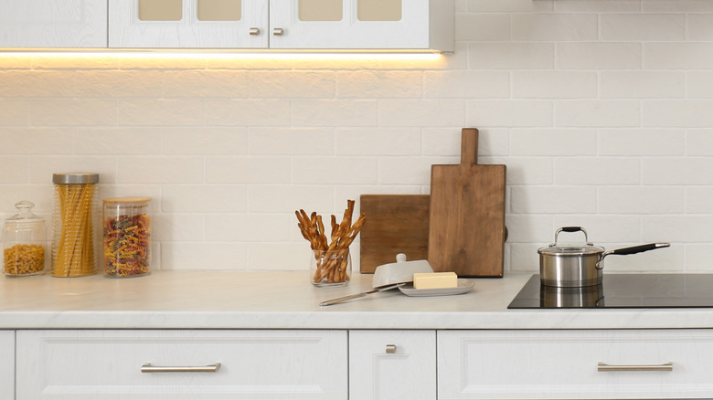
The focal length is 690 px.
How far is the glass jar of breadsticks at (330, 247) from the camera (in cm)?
210.4
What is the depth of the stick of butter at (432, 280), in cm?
196.4
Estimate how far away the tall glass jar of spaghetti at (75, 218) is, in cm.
228.1
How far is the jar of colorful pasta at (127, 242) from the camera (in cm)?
225.0
